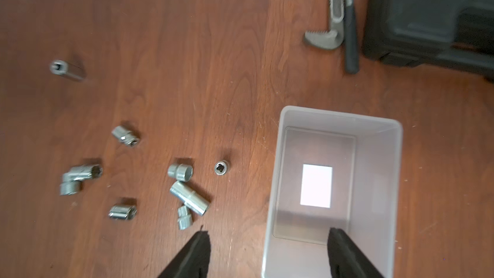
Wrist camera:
Before the grasp: does the white square at x=314, y=194 fit within a 0.85 inches grip aperture?
no

Depth to the white square at x=314, y=194, please. Round it. Tell me briefly.
Around 10 inches.

